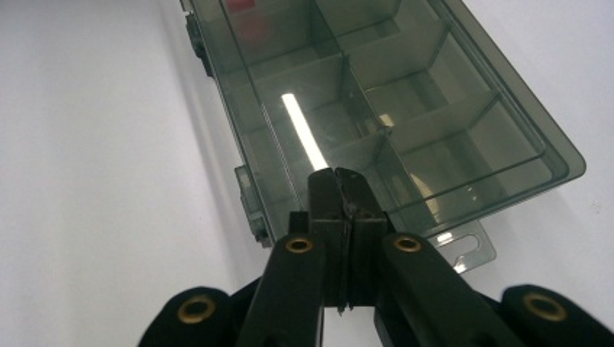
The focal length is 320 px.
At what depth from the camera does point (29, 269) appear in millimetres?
167

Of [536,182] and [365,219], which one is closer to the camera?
[365,219]

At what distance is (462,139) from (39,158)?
25.5 centimetres

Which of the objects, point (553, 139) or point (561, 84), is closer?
point (553, 139)

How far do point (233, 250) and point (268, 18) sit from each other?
5.18 inches

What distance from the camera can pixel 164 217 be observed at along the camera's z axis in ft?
0.57

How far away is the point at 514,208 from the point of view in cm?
17.1

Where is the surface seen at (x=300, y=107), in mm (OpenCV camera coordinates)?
(-3, -39, 183)

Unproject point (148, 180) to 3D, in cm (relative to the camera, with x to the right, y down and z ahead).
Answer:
(-9.2, 0.3, 18.3)

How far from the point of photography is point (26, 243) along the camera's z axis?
0.17 meters

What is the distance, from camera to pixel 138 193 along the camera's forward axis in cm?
18.1

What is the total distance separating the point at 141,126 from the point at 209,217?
0.252 ft

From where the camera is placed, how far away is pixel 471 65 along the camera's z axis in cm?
16.5

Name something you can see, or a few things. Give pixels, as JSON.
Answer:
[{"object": "box", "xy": [377, 109]}]

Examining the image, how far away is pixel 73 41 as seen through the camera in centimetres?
22.2

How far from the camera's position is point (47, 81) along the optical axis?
0.690 ft

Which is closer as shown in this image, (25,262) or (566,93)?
(25,262)

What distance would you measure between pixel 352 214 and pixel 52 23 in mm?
275
